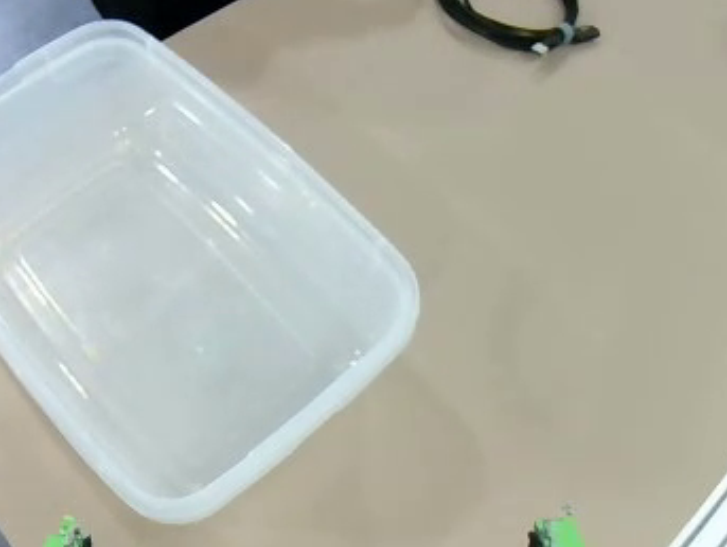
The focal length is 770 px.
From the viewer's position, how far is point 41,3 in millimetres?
1947

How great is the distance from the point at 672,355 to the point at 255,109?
0.397m

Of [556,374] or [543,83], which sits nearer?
[556,374]

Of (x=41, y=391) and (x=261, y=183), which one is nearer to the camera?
(x=41, y=391)

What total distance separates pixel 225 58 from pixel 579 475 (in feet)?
1.512

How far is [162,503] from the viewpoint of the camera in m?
0.362

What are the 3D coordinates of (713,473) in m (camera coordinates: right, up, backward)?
(0.266, -0.145, -0.525)

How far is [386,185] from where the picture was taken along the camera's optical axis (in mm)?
617

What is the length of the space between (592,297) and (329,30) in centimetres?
34.2

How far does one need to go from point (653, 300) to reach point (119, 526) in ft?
1.438

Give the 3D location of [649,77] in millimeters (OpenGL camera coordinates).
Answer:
(286, 199, -720)

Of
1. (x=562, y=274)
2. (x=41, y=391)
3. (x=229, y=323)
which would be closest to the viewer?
(x=41, y=391)

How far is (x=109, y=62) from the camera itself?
534mm

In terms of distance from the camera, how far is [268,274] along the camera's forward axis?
55.7 cm

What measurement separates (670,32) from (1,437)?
745mm

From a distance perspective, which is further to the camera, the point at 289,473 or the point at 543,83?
the point at 543,83

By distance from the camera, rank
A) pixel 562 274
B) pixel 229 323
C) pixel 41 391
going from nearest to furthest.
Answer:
pixel 41 391
pixel 229 323
pixel 562 274

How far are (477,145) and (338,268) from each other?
219 mm

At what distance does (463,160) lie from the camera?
63.8cm

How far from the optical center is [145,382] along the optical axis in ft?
1.678

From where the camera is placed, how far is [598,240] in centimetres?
61.4

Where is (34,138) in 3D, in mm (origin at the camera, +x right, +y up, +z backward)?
(-246, 106, -540)

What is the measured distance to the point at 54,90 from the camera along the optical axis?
1.715 ft
